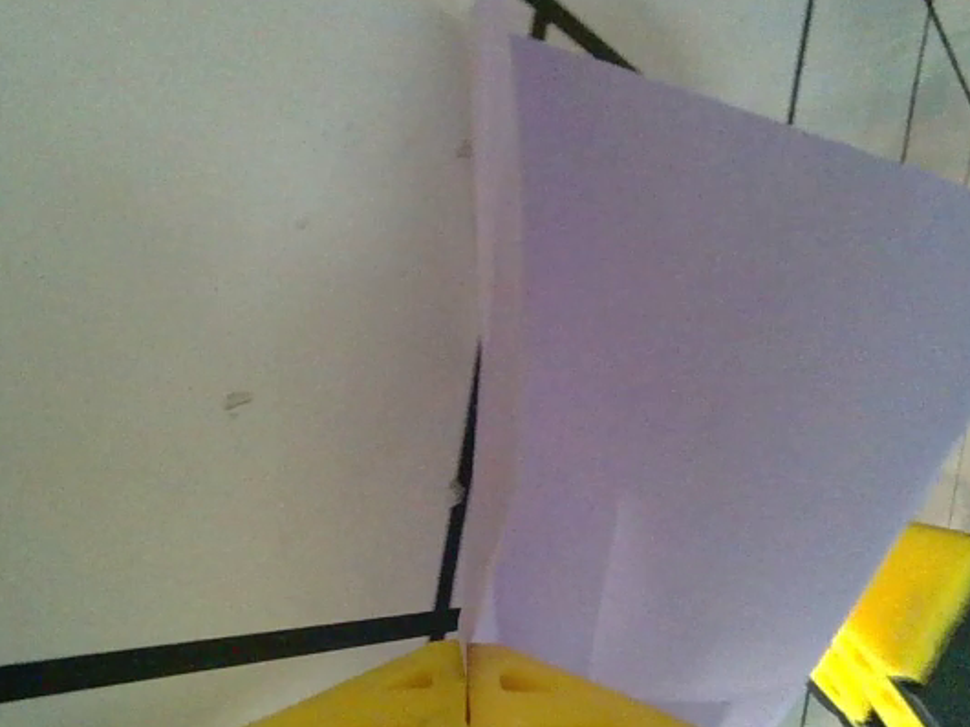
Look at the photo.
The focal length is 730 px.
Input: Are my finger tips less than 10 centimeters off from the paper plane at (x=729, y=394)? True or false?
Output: true
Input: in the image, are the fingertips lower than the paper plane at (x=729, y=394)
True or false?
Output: true
